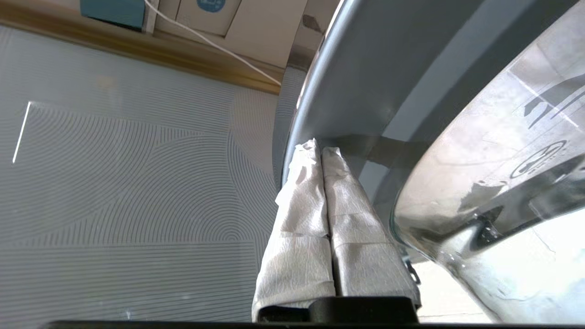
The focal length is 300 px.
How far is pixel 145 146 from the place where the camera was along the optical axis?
3.073ft

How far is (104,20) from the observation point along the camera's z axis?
3.116 ft

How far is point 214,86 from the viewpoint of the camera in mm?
1163

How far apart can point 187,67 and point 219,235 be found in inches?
25.28

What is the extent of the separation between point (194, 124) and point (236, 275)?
530 mm

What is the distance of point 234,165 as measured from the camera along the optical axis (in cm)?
105.2

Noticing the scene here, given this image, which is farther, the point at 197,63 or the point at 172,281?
the point at 197,63

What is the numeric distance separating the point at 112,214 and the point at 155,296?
25.2 centimetres

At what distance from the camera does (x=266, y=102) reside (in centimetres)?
125.1

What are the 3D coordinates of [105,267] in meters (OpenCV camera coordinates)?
(-0.473, 0.260, 0.754)

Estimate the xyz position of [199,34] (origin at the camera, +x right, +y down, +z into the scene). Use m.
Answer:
(-0.332, -0.477, 1.075)

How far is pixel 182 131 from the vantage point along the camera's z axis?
3.341 ft

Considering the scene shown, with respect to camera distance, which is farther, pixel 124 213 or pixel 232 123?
pixel 232 123

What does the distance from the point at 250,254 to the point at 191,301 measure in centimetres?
21.1

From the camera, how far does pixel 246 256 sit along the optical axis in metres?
0.926

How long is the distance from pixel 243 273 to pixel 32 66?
0.880 metres

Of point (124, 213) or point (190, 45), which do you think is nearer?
point (124, 213)

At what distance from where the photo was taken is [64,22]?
0.946m

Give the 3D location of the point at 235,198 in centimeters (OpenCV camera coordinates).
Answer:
(-18.8, 10.7, 99.6)

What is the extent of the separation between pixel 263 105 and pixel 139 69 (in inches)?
18.34

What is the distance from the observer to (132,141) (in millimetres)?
926
